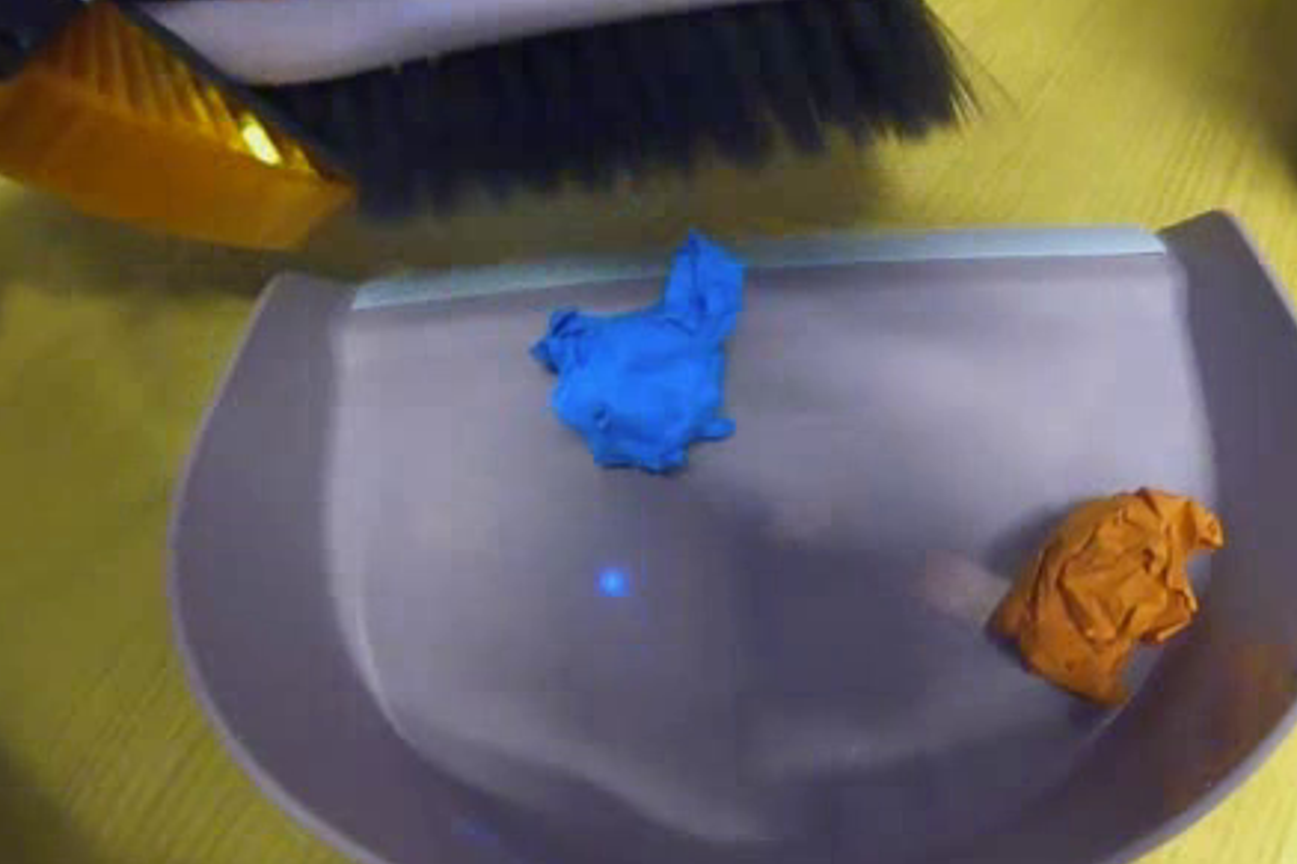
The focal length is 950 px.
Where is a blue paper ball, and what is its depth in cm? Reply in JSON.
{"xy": [642, 366], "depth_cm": 18.0}
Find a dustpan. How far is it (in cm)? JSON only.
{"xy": [503, 595], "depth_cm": 17.3}
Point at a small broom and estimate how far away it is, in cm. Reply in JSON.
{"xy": [586, 40], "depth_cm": 13.7}
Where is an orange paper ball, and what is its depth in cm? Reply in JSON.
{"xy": [1108, 589], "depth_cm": 15.0}
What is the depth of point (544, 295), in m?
0.195
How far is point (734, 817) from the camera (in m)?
0.148
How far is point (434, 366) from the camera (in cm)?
19.4
